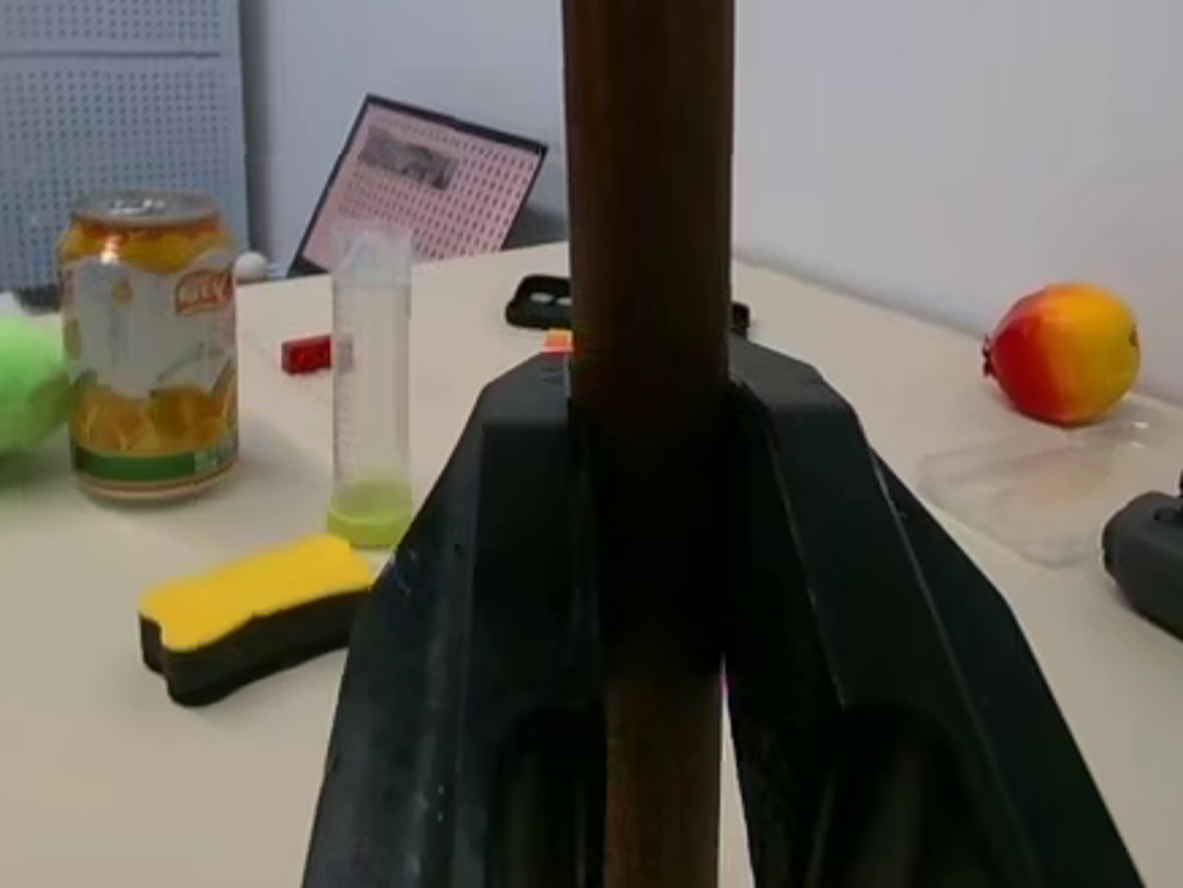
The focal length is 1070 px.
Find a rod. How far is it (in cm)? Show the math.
Location: (642, 39)
Endpoints: (575, 284), (729, 284)
Apparent size = 729 - 575 = 154 px
Actual size ~ 1.1 cm
Distance = focal length * actual size / apparent size = 1070 * 1.1 / 154 = 7.6 cm
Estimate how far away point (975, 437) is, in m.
0.515
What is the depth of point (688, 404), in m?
0.081
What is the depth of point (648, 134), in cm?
7.4
